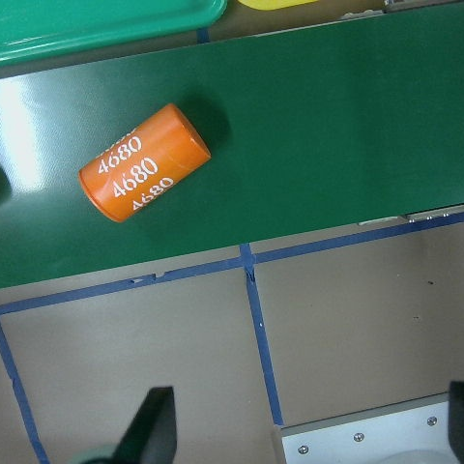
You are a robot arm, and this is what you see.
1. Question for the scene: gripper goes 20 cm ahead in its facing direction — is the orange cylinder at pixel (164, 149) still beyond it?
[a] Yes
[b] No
b
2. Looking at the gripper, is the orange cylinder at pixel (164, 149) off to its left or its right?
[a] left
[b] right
a
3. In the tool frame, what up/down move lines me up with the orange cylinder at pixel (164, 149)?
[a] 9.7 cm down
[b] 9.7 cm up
b
